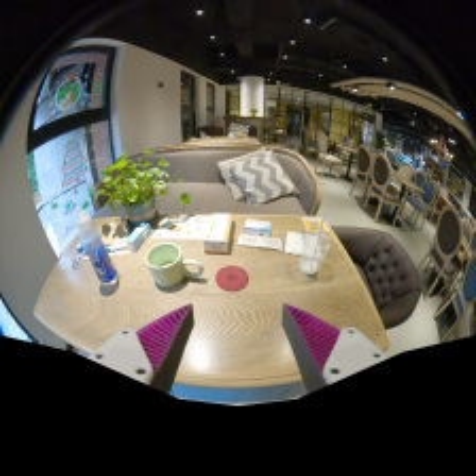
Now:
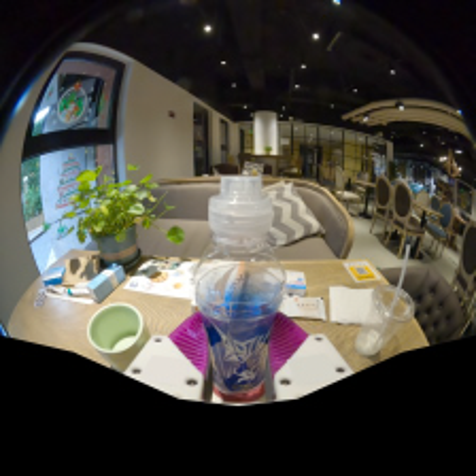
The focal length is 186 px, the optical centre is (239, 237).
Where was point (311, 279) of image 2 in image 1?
[276, 226]
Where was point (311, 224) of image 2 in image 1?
[286, 186]
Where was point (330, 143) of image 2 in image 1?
[317, 107]
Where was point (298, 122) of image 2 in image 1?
[285, 86]
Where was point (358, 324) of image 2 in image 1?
[301, 254]
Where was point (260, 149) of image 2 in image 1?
[246, 111]
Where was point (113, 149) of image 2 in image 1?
[109, 125]
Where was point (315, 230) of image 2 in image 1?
[290, 191]
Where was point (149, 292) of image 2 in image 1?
[171, 237]
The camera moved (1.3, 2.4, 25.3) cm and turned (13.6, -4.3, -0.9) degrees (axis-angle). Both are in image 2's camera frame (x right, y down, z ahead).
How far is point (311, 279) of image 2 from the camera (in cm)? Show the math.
In image 1: (276, 226)
Lens distortion: too large to triangulate
Estimated depth: about 43.4 cm
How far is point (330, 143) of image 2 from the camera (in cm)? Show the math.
In image 1: (317, 107)
Lens distortion: too large to triangulate
Estimated depth: about 513.7 cm
